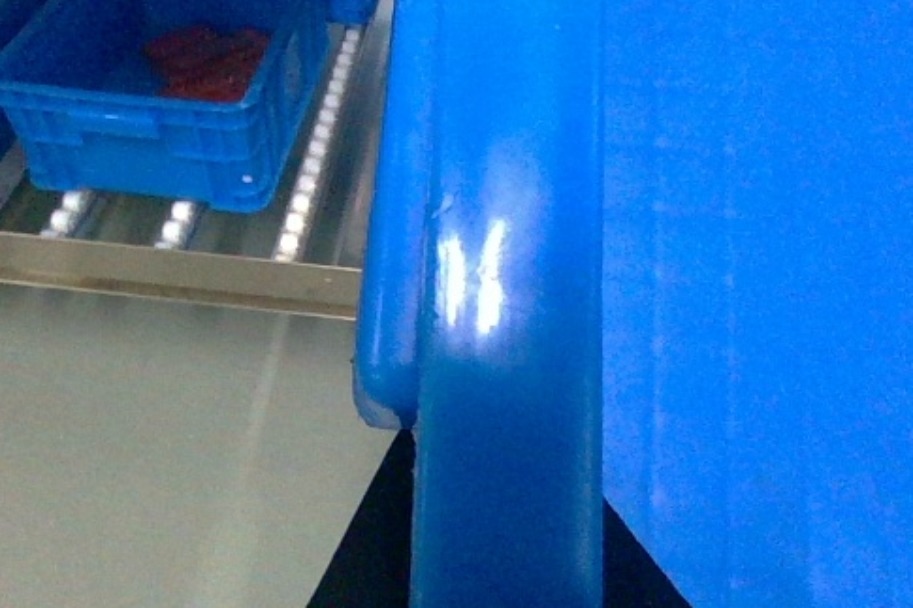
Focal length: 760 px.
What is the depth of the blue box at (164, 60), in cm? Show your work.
True size ≈ 37.6 cm
Edges: (12, 43), (318, 79)
Size in the image = sqrt((318 - 12)^2 + (79 - 43)^2) = 308 px
Distance from the camera = focal length * true size / size in the image = 760 * 37.6 / 308 = 92.8 cm
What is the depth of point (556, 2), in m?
0.070
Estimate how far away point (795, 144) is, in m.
0.234
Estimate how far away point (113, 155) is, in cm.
88.2
